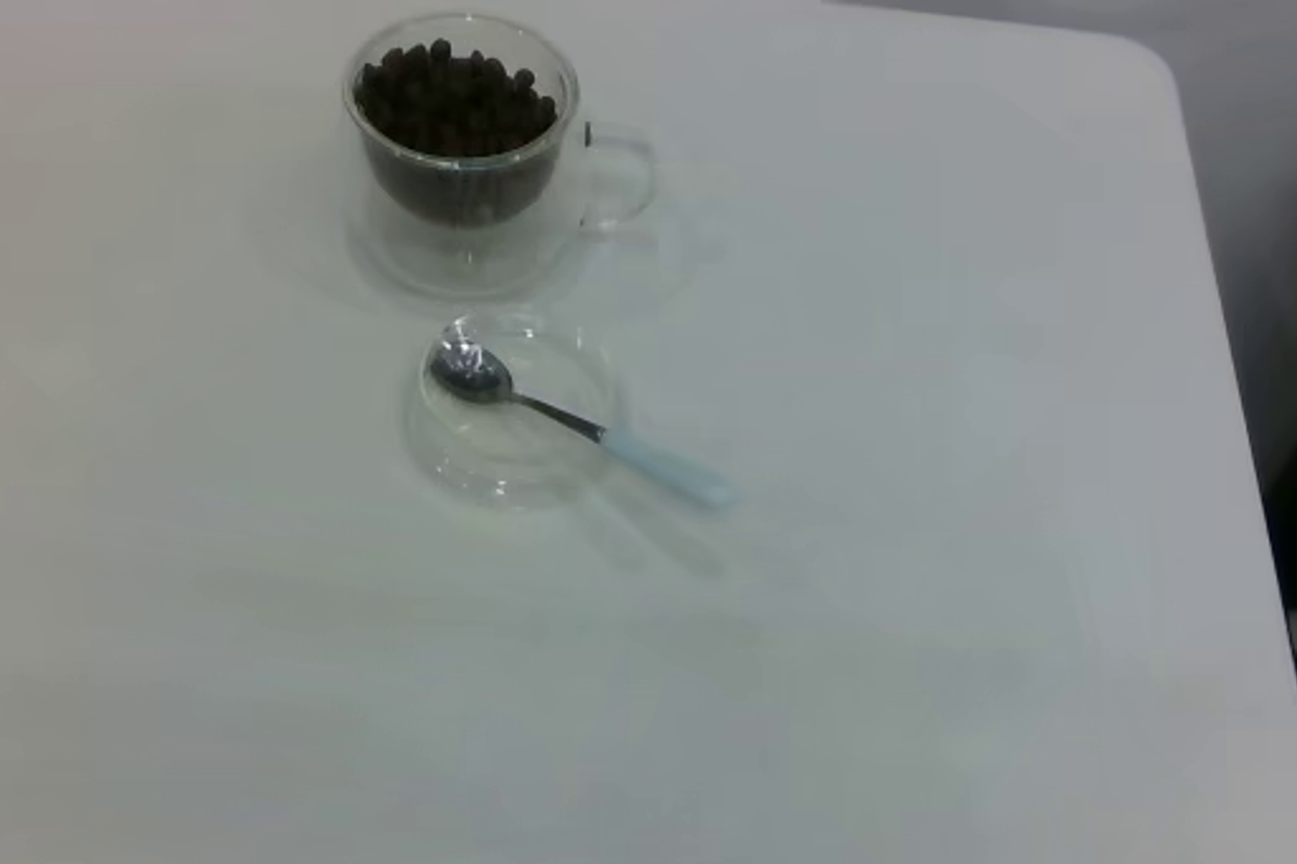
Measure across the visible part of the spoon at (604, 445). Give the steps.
Physical span ≈ 12.7 cm
Edges: (434, 352), (721, 509)
Span in pixels = sqrt((721 - 434)^2 + (509 - 352)^2) = 327 px
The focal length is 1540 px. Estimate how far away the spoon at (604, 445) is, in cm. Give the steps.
Depth = focal length * physical span / span in pixels = 1540 * 12.7 / 327 = 59.8 cm
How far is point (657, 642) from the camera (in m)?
0.540
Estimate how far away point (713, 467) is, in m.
0.582
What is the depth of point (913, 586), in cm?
56.0
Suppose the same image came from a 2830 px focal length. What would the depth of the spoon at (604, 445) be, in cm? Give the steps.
Depth = focal length * physical span / span in pixels = 2830 * 12.7 / 327 = 109.9 cm
